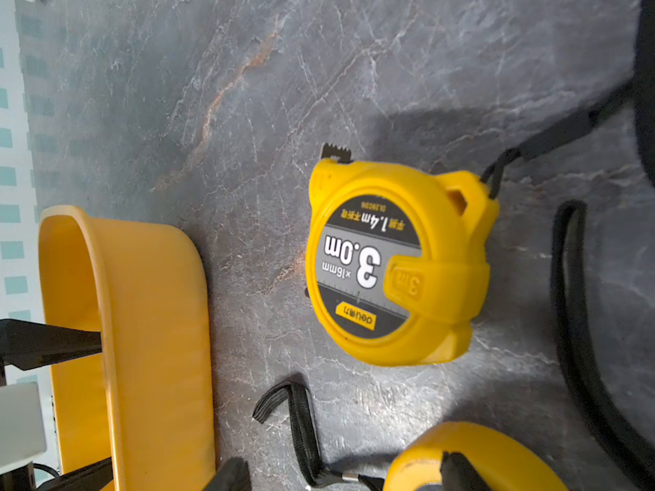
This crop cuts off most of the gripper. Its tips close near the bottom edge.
left or right from the fingertips to the tape measure at pixel (396, 267) = right
fingertips to the tape measure at pixel (396, 267) along approach axis (mm) = 27
Wrist image vertical direction from the tool axis for the tape measure at pixel (396, 267) = up
